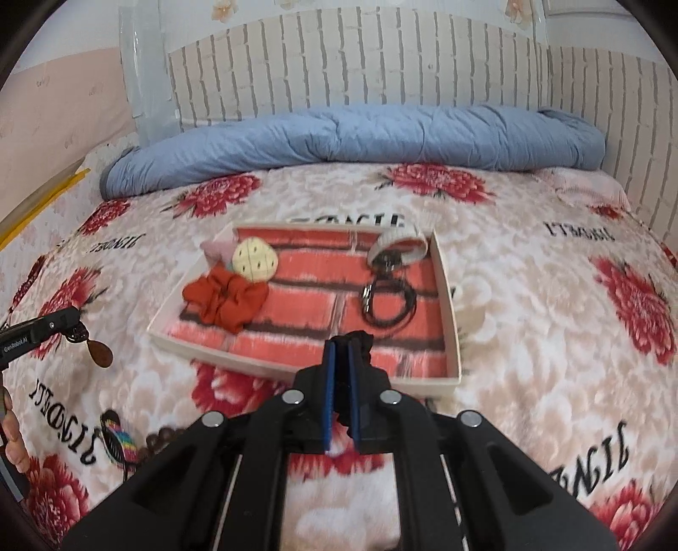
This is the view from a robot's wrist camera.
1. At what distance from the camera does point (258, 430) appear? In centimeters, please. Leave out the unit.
5.7
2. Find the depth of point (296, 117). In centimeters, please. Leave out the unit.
71.0
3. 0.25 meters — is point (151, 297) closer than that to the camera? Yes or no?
no
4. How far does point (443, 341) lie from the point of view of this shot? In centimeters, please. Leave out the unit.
25.5
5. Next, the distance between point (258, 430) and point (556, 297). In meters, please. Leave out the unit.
0.392
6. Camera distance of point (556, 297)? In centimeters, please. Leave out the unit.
27.4
